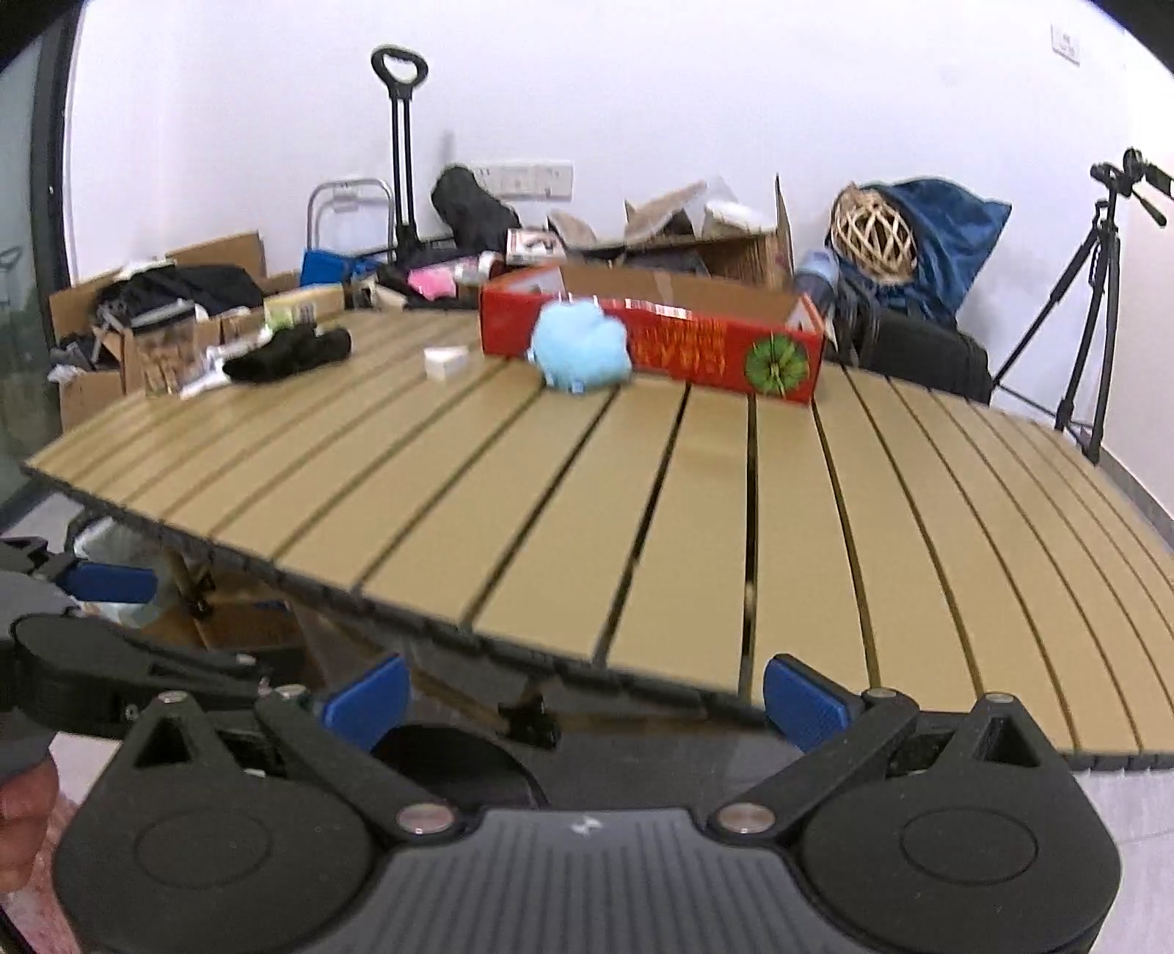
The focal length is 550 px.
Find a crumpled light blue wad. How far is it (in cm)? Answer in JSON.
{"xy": [582, 347], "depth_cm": 44.1}
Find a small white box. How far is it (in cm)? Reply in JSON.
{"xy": [446, 362], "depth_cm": 47.0}
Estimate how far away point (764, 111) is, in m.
0.86
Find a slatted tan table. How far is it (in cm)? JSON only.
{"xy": [661, 500], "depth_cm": 31.9}
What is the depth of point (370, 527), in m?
0.28
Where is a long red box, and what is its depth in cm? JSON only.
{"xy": [690, 346], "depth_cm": 46.6}
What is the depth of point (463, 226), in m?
1.05
